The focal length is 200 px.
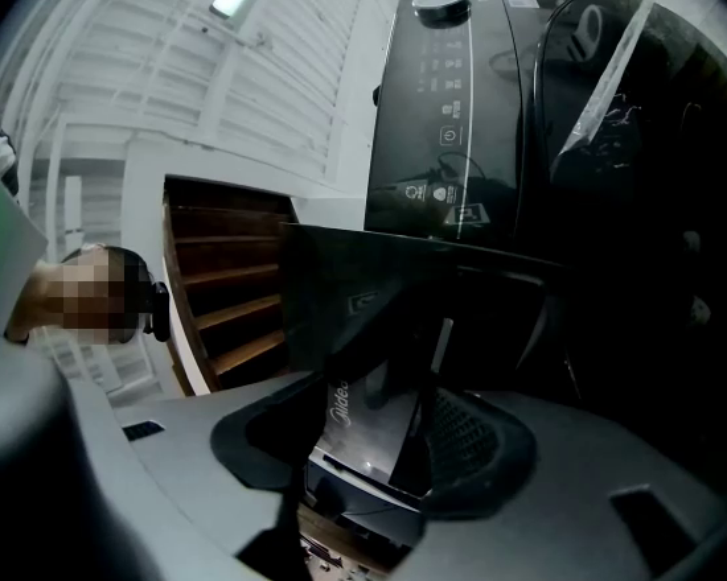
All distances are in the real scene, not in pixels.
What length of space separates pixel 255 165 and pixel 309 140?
116.4 cm

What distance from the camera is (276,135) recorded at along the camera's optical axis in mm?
1804

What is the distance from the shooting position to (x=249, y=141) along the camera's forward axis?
1.542m

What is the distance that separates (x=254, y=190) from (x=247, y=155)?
0.362 m

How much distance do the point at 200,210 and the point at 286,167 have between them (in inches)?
40.89

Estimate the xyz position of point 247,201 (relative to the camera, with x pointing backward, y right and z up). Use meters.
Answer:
(-1.703, -1.144, 0.856)

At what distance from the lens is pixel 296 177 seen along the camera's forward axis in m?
1.995

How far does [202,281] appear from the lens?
1140mm

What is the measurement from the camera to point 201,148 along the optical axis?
3.484 ft

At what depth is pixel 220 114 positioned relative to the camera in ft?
3.548

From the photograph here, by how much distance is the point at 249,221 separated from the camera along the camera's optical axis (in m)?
1.653

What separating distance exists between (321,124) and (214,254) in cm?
242.8

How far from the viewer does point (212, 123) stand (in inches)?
41.73

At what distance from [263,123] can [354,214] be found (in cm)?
145.3

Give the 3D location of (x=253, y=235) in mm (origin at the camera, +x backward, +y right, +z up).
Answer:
(-1730, -1053, 507)

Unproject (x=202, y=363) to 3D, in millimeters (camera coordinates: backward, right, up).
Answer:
(-991, -953, -451)

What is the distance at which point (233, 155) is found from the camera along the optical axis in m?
1.310

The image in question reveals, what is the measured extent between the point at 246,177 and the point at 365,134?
8.911 feet
